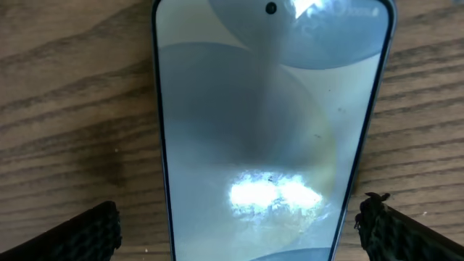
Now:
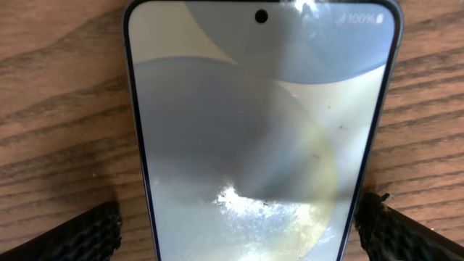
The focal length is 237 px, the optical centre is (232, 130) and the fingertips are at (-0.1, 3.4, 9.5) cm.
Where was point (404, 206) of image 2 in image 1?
[399, 189]
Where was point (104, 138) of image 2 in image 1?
[127, 116]
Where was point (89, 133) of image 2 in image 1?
[114, 111]
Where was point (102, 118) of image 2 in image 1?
[127, 98]
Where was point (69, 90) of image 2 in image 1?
[99, 72]
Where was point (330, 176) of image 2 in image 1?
[330, 155]
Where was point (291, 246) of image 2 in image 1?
[292, 221]
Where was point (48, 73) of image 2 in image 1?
[82, 57]
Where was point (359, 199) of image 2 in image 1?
[355, 182]
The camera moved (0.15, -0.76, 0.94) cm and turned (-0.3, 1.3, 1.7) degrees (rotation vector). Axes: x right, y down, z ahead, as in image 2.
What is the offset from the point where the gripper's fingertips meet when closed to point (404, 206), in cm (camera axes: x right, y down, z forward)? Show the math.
In image 1: (399, 189)
Lens distortion: small
Without the rotation = (399, 189) rotated by (0.3, -1.3, -1.7) degrees = (392, 182)
Shift in y = 182 - 206 = -24 px
Pixels from centre = 182 - 130 = 52 px
Depth = (focal length * move down - pixels from centre * move ahead) / shift = (237 * (-0.76) - 52 * 0.94) / (-24) = (-180.12 - 48.88) / (-24) = -229 / (-24) = 9.5 cm
Right of the camera ~ 7.1 cm
Down from the camera ~ 3.1 cm
Offset = (right, down, depth) - fingertips = (7.1, 3.1, 9.5) - (-0.1, 3.4, 9.5) = (7.2, -0.3, 0.0) cm
Between the fingers? no
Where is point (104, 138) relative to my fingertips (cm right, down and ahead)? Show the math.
In image 1: (127, 116)
Lens distortion: small
Without the rotation = (127, 116) rotated by (0.3, -1.3, -1.7) degrees = (120, 118)
Shift in y = 118 - 138 = -20 px
Pixels from centre = 118 - 130 = -12 px
Depth = (focal length * move down - pixels from centre * move ahead) / shift = (237 * (-0.76) - (-12) * 0.94) / (-20) = (-180.12 - (-11.28)) / (-20) = -168.84 / (-20) = 8.4 cm
Right of the camera = (x - centre x) * depth / focal length = (104 - 232) * 8.4 / 237 = -4.5 cm
Down from the camera = (y - centre y) * depth / focal length = (138 - 130) * 8.4 / 237 = 0.3 cm
Offset = (right, down, depth) - fingertips = (-4.5, 0.3, 8.4) - (-0.1, 3.4, 9.5) = (-4.4, -3.1, -1.1) cm
Between the fingers? no
